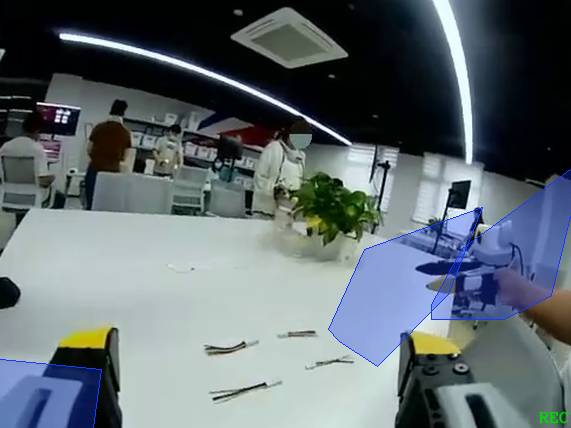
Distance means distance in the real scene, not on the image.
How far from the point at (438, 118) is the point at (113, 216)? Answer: 446.8 centimetres
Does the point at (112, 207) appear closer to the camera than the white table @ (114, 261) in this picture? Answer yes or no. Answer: no
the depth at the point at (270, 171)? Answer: 178.1 centimetres
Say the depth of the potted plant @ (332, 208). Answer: 92.7 centimetres
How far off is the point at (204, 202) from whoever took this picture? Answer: 323.0 centimetres
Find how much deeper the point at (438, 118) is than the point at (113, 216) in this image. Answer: 254.2 centimetres
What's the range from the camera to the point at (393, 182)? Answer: 561.2 centimetres
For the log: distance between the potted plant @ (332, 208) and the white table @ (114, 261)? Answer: 74.4 centimetres
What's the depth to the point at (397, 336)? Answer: 46.1 centimetres
